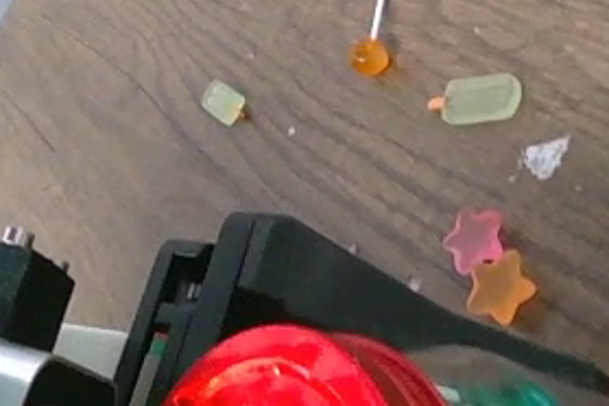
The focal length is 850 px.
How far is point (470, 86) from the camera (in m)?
0.28
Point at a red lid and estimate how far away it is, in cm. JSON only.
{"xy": [280, 387], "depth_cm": 11.5}
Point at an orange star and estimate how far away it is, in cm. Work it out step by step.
Location: (498, 282)
Edges: (484, 264), (513, 318)
Span in the image = sqrt((513 - 484)^2 + (318 - 264)^2) = 61 px
Real span: about 1.8 cm
Depth = focal length * real span / span in the image = 850 * 1.8 / 61 = 25.1 cm
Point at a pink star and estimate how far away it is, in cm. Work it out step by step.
Location: (474, 239)
Edges: (471, 207), (475, 266)
Span in the image = sqrt((475 - 471)^2 + (266 - 207)^2) = 59 px
Real span: about 1.9 cm
Depth = focal length * real span / span in the image = 850 * 1.9 / 59 = 27.4 cm
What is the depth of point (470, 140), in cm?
28.3
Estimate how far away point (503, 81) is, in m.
0.28
